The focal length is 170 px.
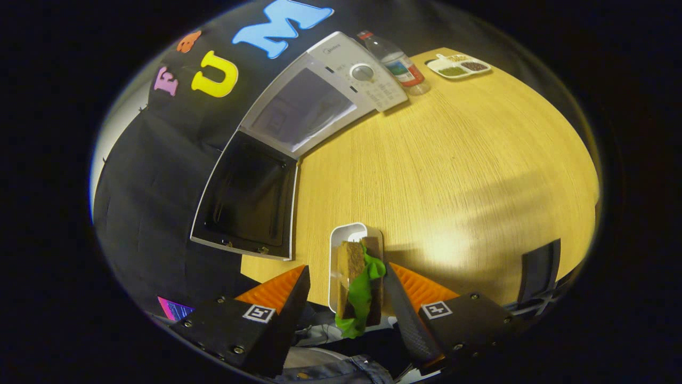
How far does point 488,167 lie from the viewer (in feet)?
0.58

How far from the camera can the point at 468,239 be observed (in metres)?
0.18

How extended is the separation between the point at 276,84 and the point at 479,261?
19.75 inches

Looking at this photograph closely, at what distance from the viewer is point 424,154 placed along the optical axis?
0.839 ft

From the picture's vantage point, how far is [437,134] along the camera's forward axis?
0.808 feet

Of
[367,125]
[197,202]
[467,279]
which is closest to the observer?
[467,279]

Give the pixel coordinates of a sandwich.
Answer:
(352, 266)

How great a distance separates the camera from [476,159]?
0.19 metres

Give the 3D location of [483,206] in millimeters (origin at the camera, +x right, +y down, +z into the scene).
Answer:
(176, 11, 173)

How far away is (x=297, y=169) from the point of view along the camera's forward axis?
1.745 ft

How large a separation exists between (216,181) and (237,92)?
64.8 centimetres

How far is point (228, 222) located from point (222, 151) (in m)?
1.06

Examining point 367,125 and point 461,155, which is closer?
point 461,155

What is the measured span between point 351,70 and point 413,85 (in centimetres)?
13.8

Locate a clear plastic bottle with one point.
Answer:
(397, 61)

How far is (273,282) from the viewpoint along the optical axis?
0.10 m

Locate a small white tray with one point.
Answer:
(346,238)

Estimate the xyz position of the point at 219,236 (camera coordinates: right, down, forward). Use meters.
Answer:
(-0.250, 0.084, 0.273)

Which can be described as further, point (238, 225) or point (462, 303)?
point (238, 225)

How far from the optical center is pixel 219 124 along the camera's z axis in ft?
2.47

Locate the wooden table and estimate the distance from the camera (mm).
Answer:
(452, 176), 214 mm

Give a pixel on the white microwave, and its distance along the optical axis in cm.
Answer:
[341, 80], 26.8 cm
